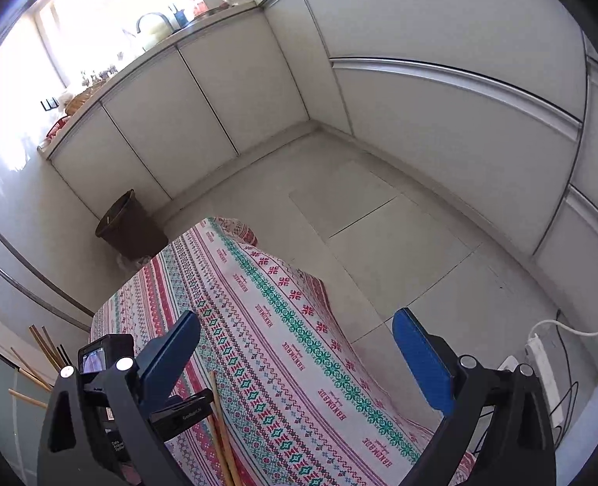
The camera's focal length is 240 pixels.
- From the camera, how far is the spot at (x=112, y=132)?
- About 733 millimetres from the camera.
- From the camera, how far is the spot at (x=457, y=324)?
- About 411 millimetres from the camera.
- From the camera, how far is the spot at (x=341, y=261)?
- About 625 millimetres from the camera.
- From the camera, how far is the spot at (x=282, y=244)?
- About 740 millimetres from the camera.
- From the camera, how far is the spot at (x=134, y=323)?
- About 361 millimetres from the camera.
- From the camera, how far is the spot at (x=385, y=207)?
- About 687 millimetres from the camera.
